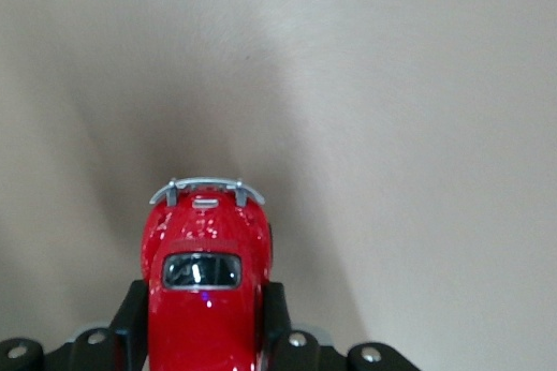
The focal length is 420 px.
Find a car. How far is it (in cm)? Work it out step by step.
Position in the image: (207, 242)
Opposite edges: (149, 294), (261, 294)
Span in pixels = 261 - 149 = 112 px
Physical span ≈ 3.7 cm
Distance from the camera = focal length · physical span / span in pixels = 420 · 3.7 / 112 = 13.9 cm
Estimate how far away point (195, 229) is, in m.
0.143
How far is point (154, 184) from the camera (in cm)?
21.7
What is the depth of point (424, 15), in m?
0.201
